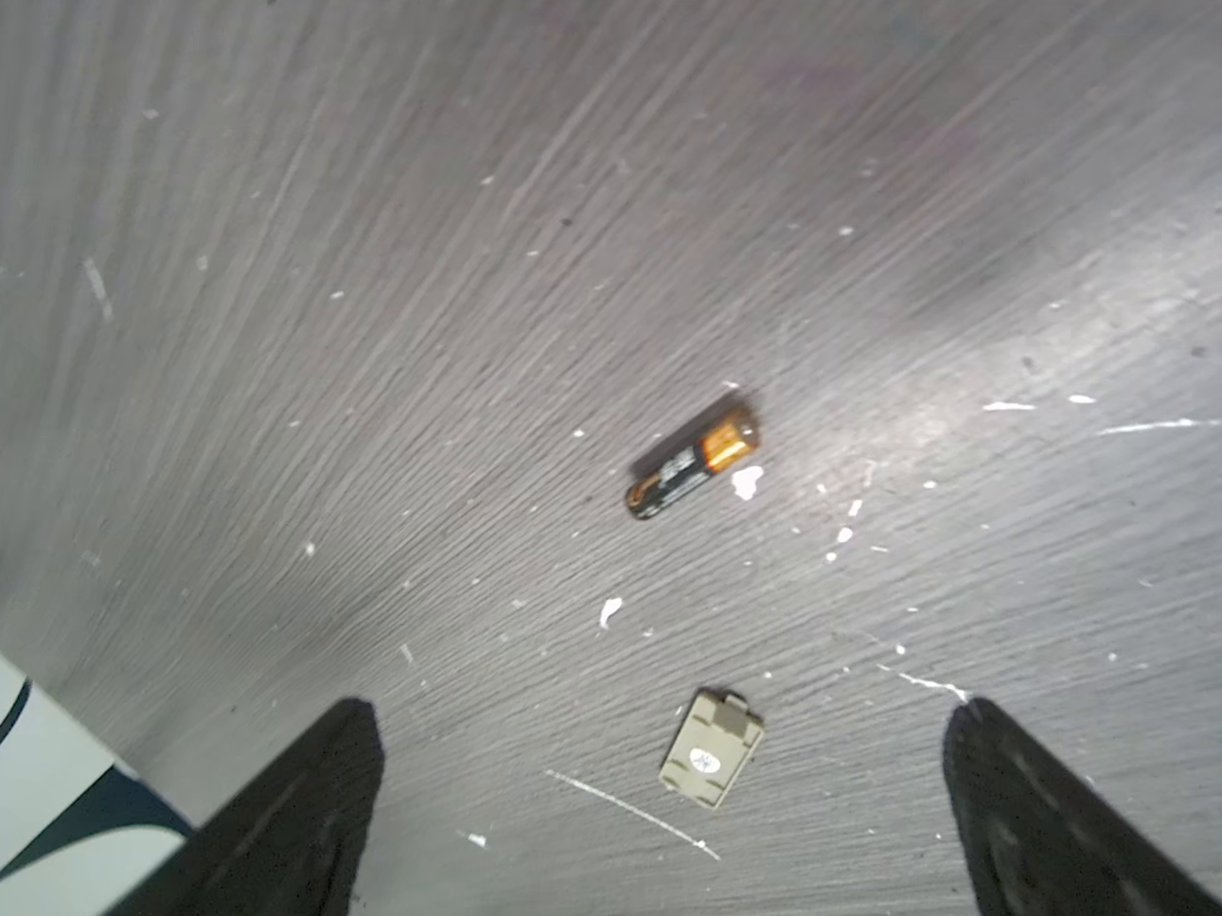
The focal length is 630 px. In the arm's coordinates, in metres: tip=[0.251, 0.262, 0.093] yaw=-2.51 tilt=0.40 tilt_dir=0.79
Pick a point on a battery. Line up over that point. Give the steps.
Battery: pixel (691, 461)
Where the gripper would land: (783, 423)
Error right in the picture ≈ -0.021 m
Error up in the picture ≈ -0.013 m
Picture right, in the arm's axes = (cos(yaw), sin(yaw)) = (cos(-2.51), sin(-2.51)) = (-0.807, -0.590)
Picture up, in the arm's axes = (-sin(yaw), cos(yaw)) = (0.590, -0.807)
Move = error right * picture right + error up * picture up = -0.021 * (-0.807, -0.590) + (-0.013) * (0.590, -0.807) = (0.009, 0.023) m
Goal = tip + move = (0.251, 0.262) + (0.009, 0.023) = (0.260, 0.285) m
Length of the move = sqrt(0.009^2 + 0.023^2) = 0.025 m
Lined up before the move (within 0.02 m)? 0.025 >= 0.02, so no
